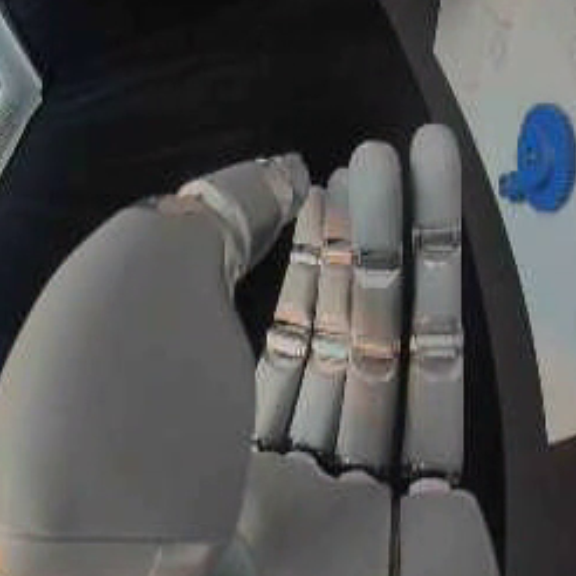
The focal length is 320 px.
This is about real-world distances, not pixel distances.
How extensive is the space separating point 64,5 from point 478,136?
1240 mm

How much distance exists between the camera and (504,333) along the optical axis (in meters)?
0.29

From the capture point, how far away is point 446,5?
0.913 feet

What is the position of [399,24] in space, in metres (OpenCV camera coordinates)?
(0.195, -0.331, 0.438)

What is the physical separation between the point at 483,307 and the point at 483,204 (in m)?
0.09

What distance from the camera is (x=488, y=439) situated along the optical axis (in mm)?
293

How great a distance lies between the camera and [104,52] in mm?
898

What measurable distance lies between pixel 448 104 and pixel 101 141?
80.8 centimetres

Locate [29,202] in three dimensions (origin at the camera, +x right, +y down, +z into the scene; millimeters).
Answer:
(-757, -200, 723)

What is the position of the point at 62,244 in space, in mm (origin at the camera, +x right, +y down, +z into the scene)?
(-542, -81, 640)

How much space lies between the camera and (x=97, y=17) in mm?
786

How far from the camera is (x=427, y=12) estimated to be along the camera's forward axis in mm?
329

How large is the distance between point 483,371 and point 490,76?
0.23 m

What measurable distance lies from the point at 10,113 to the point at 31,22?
1.005ft

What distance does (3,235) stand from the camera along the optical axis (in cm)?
70.7

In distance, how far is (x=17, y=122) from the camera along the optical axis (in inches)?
33.85

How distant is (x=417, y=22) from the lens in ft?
1.20
